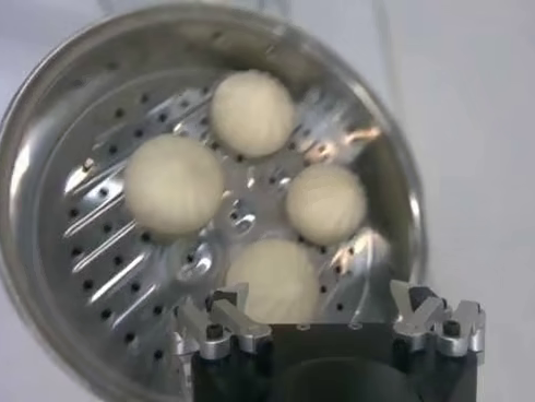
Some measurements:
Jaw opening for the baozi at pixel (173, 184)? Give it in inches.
~2.7 in

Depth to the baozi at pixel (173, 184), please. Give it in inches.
~9.8 in

